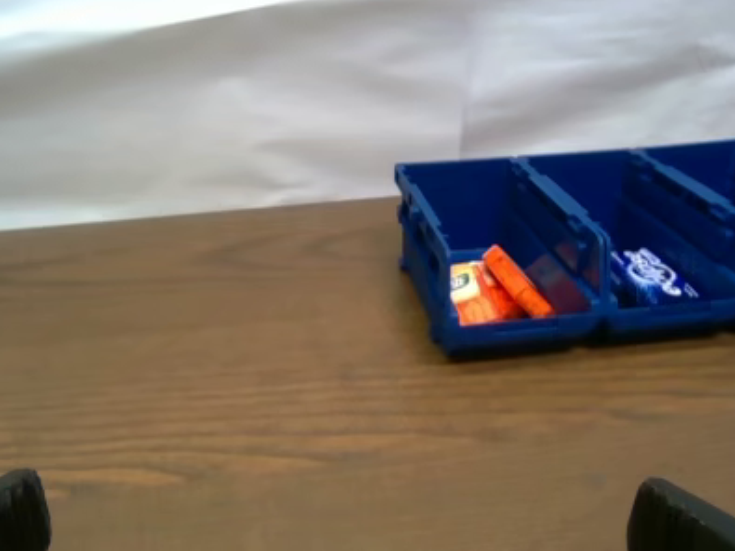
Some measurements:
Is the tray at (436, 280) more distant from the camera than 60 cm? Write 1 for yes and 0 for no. 0
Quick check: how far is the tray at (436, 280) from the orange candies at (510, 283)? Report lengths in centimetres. ~5.3 cm
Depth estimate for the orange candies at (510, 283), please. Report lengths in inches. ~16.3 in
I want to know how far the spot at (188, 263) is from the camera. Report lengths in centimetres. ~51.9 cm
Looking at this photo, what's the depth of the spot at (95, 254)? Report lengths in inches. ~21.0 in
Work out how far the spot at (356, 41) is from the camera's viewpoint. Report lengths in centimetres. ~55.1 cm
